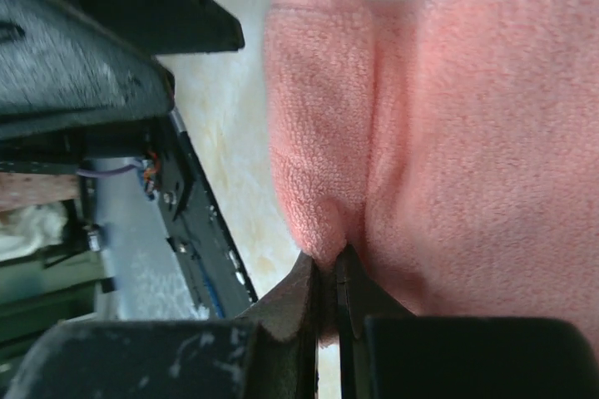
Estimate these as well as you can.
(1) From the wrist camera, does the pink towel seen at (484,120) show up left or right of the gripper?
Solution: right
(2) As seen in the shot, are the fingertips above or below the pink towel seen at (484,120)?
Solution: below
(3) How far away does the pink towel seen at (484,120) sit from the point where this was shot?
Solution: 10.0 cm
